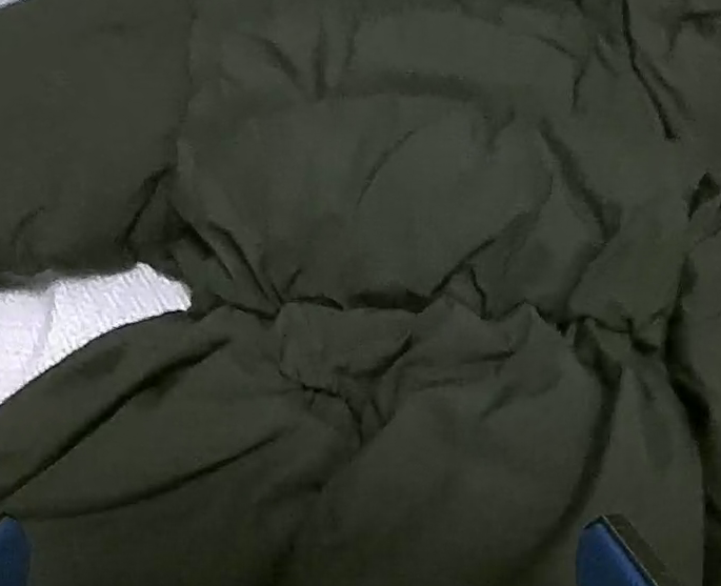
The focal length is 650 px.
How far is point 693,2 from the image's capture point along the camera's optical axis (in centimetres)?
26.6

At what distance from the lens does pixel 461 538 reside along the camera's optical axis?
15.0 centimetres

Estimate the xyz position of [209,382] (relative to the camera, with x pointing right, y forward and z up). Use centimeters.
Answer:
(-4.5, 18.4, -2.7)

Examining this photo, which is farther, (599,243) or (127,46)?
(127,46)

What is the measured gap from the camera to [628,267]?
0.193 m

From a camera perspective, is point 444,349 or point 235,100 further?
point 235,100

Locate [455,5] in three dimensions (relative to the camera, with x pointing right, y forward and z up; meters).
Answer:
(0.047, 0.279, 0.137)

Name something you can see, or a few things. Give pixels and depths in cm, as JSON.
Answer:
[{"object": "coat", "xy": [447, 199], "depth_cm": 20.4}]

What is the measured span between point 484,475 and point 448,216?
0.083m

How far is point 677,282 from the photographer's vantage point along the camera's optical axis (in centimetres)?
19.6

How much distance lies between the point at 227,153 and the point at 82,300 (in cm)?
9.5

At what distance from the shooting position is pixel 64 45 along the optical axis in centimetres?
28.4

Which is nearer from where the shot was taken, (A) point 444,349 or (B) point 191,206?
(A) point 444,349

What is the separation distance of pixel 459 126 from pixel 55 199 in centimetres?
16.8

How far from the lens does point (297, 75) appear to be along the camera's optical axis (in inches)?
10.06

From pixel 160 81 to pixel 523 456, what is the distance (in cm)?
22.1

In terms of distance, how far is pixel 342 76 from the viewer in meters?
0.253

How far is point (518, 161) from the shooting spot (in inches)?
8.33
